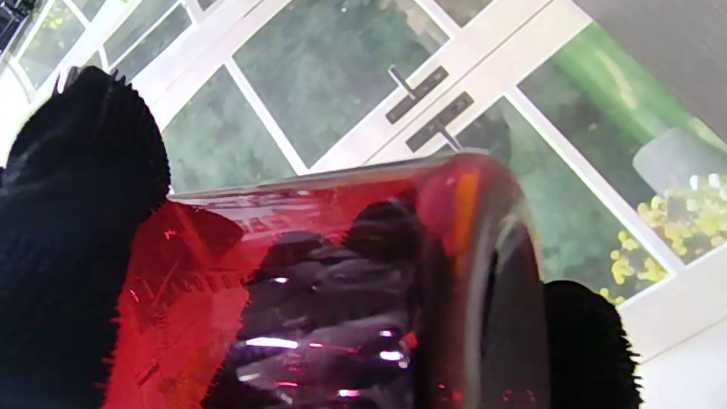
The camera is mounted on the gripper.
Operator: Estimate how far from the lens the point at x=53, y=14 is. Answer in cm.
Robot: about 89.8 cm
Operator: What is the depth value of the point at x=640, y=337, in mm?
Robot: about 434 mm
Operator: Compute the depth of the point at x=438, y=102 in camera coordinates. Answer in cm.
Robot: about 54.2 cm
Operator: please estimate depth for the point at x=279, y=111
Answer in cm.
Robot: about 62.3 cm
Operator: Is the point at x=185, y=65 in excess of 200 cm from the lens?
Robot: no
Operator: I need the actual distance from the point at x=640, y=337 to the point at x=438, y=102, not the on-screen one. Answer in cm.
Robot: about 27.8 cm
